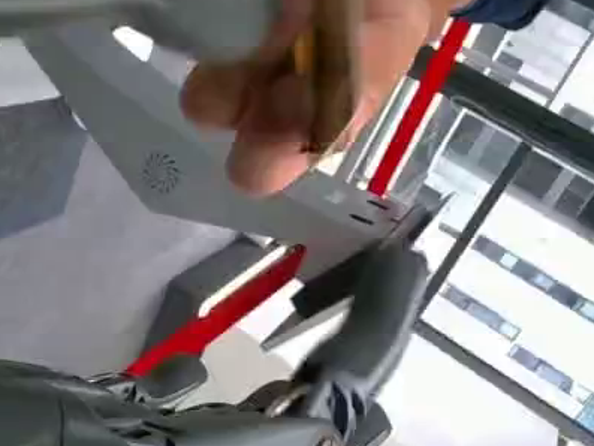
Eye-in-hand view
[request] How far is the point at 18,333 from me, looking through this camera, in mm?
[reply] 2173 mm
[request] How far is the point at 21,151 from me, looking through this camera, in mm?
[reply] 1661 mm
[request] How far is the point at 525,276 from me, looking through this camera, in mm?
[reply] 3795 mm
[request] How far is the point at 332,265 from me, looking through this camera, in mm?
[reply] 1239 mm
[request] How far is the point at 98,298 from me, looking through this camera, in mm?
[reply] 2549 mm
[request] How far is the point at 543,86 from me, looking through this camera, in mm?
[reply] 3455 mm
